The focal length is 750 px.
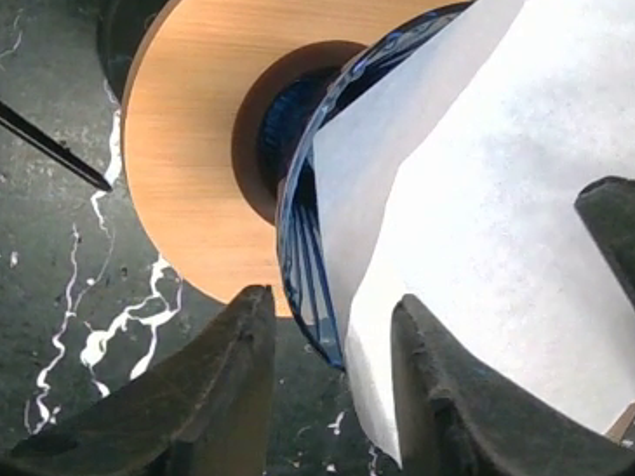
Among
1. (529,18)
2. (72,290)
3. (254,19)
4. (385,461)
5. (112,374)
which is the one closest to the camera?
(529,18)

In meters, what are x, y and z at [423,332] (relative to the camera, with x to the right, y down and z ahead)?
(0.016, 0.014, 0.115)

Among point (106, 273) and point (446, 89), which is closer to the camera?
point (446, 89)

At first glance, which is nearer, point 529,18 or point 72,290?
point 529,18

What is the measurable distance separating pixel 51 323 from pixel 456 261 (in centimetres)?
27.7

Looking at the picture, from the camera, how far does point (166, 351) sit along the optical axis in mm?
405

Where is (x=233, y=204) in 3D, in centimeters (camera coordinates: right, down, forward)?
(-2.4, -1.0, 22.2)

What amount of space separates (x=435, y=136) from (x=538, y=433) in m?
0.07

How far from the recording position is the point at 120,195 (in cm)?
35.9

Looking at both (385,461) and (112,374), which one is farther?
(385,461)

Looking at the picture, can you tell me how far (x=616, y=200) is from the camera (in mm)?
154

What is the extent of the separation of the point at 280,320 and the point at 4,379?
0.14 metres

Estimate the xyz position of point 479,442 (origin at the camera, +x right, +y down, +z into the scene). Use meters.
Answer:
(0.016, 0.020, 0.074)

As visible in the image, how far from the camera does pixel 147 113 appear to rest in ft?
0.67

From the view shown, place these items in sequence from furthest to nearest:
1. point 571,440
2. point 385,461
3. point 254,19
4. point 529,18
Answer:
point 385,461, point 254,19, point 529,18, point 571,440

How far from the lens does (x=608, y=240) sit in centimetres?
16.0

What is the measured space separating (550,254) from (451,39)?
50 millimetres

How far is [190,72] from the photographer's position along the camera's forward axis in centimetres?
20.2

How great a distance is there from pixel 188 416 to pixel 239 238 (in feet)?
0.48

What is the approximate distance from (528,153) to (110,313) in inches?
11.10

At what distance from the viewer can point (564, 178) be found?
154 millimetres

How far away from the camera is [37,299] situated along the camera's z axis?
366mm

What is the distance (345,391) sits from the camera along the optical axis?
0.46 metres
